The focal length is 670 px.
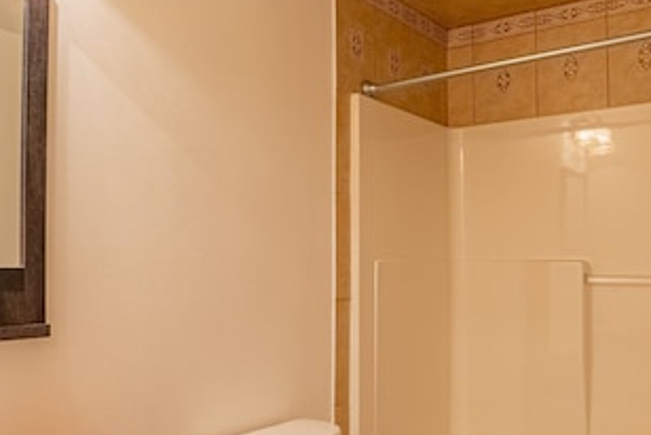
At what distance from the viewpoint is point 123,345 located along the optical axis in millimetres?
1468

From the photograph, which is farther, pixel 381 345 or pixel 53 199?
pixel 381 345

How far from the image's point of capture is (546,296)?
2.60 meters

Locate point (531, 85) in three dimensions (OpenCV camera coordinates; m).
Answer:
(0.80, -0.51, 2.75)

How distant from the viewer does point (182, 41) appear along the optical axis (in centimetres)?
167

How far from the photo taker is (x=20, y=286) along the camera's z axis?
1.24 meters

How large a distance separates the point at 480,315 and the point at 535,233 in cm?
39

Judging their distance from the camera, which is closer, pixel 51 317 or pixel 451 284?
pixel 51 317

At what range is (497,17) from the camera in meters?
2.85

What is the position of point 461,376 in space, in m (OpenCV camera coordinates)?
(0.55, 0.65, 2.75)

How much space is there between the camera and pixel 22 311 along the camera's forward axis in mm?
1243

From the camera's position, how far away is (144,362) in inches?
59.7

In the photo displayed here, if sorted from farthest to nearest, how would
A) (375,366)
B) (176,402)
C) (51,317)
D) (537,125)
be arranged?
(537,125), (375,366), (176,402), (51,317)

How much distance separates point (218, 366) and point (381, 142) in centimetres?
103

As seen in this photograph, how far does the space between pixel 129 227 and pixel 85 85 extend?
0.32m

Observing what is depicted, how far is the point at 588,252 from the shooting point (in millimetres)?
2557

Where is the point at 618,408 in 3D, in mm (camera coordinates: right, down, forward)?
(1038, 689, 2453)

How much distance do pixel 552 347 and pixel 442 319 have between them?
0.42 metres

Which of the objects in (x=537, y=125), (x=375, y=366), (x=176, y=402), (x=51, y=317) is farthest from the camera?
(x=537, y=125)

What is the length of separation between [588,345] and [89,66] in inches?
78.3

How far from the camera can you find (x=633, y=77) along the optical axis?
2.56 meters

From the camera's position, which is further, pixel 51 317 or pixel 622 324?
pixel 622 324

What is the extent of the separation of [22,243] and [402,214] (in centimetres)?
150
